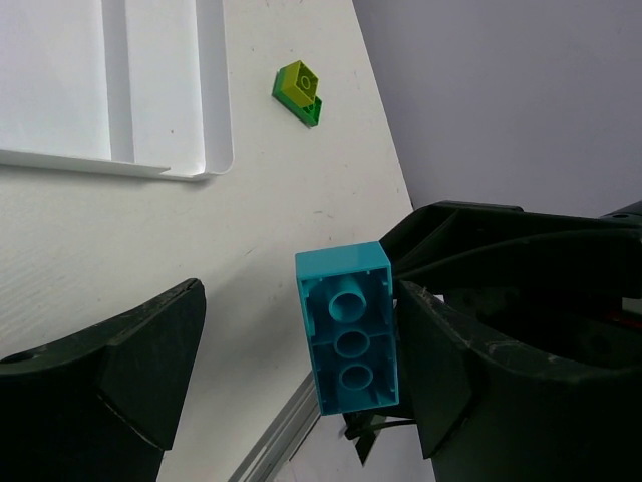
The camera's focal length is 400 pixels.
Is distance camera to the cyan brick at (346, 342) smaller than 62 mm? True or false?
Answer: false
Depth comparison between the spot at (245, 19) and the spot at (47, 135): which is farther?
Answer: the spot at (245, 19)
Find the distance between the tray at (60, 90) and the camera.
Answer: 249 mm
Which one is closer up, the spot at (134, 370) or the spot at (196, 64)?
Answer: the spot at (134, 370)
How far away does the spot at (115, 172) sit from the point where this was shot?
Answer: 268 mm
